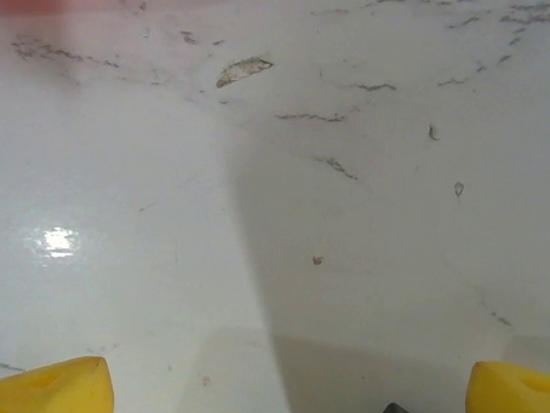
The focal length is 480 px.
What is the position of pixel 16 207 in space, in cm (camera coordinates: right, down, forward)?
(-6.7, 0.0, 12.5)

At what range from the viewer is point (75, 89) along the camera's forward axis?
125 millimetres

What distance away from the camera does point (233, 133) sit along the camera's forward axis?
0.118 m

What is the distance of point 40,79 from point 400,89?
9.3cm

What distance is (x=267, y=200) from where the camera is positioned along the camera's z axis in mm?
116

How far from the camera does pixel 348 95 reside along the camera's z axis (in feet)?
0.378

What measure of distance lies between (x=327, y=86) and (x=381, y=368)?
6.8cm

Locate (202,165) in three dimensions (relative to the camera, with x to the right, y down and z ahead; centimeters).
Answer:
(-1.8, -1.0, 11.9)

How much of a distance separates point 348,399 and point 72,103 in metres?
0.101

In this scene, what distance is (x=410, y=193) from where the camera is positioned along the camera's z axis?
112mm

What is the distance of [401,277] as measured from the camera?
0.111 meters

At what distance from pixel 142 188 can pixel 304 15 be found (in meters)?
0.059

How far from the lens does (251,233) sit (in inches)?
4.58

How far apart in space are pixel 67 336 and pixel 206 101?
0.069 meters

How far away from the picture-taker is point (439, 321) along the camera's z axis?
0.109 meters

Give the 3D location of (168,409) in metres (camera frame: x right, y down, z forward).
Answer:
(-0.026, 0.049, 0.117)

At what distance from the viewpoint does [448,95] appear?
11.2cm
